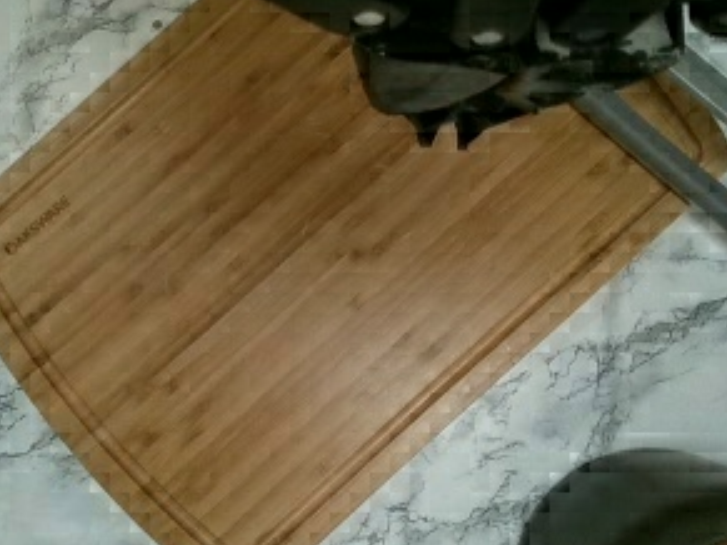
[request] please estimate depth for the spot at pixel (286, 296)
In centimeters, please.
[reply] About 46.2 centimetres
[request] what is distance of the spot at pixel (523, 213) to the camera
In centimeters, please.
[reply] About 46.3 centimetres
[request] Give an estimate of the distance between the spot at pixel (286, 296) and the spot at pixel (458, 323). In centimeters, please.
[reply] About 10.3 centimetres
[request] Tell me the distance from the viewpoint to the spot at pixel (293, 336). In centimeters, please.
[reply] About 45.9 centimetres
[request] Tell me the distance between the camera and the spot at pixel (593, 298). In centimeters, please.
[reply] About 47.6 centimetres
[request] Compute the depth of the spot at pixel (443, 173) in camera coordinates. In centimeters, please.
[reply] About 46.7 centimetres
[request] Distance of the spot at pixel (31, 461) from the lens in centimeters?
[reply] About 46.2 centimetres
